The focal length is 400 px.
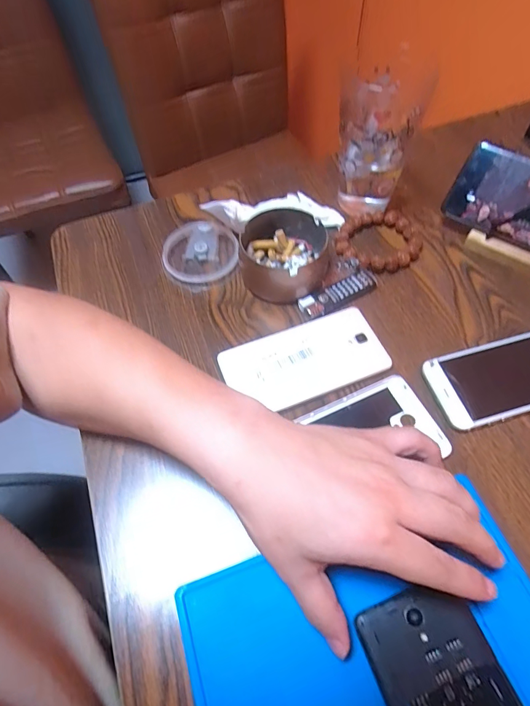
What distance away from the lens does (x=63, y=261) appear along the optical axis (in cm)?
43.4

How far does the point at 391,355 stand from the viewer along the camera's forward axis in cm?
36.4

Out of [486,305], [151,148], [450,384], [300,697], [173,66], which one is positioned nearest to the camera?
[300,697]

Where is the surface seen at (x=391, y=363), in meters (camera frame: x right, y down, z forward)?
(0.112, 0.010, 0.355)

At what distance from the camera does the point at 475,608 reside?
0.262 meters

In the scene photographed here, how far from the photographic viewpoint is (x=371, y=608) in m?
0.265

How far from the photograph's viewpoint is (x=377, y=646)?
25.1 centimetres

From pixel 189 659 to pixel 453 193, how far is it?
18.53 inches

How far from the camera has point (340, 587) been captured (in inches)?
10.70

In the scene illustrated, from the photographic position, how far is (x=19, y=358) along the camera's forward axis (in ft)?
0.914

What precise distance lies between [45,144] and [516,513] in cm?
136.0

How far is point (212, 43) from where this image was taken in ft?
3.045

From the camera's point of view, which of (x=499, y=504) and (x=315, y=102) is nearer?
(x=499, y=504)

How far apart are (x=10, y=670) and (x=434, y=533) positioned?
235mm

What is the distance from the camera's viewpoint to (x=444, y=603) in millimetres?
260

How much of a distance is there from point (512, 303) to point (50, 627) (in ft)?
1.489

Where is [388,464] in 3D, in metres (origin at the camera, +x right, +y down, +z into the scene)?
(0.076, 0.069, 0.246)

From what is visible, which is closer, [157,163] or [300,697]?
[300,697]

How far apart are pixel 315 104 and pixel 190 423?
4.313 ft

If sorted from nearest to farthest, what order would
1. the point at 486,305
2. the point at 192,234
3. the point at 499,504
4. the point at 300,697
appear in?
1. the point at 300,697
2. the point at 499,504
3. the point at 486,305
4. the point at 192,234

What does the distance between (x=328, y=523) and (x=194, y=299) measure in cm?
26.2

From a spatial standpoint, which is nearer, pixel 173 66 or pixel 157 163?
pixel 173 66

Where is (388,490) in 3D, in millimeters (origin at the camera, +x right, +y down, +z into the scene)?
(71, 79, 230)
